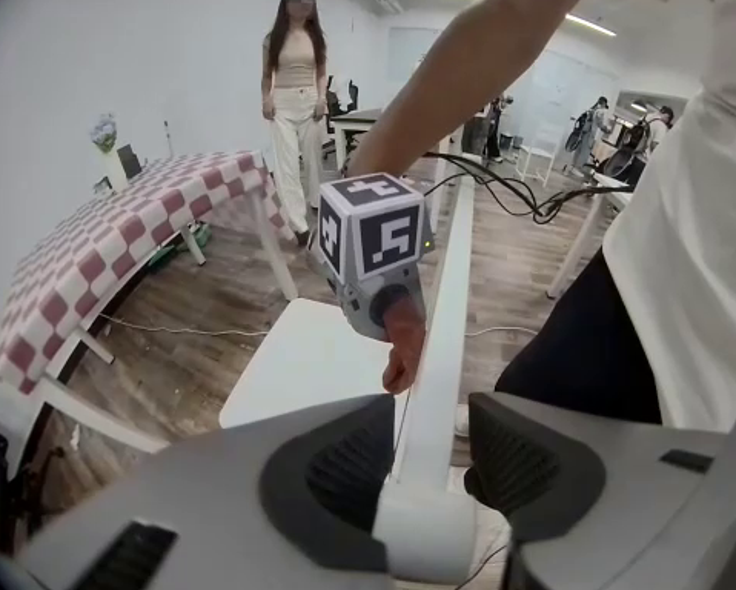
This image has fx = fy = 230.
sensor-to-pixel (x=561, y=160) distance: 2508 millimetres
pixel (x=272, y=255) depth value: 909 millimetres
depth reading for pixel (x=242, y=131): 1864 millimetres
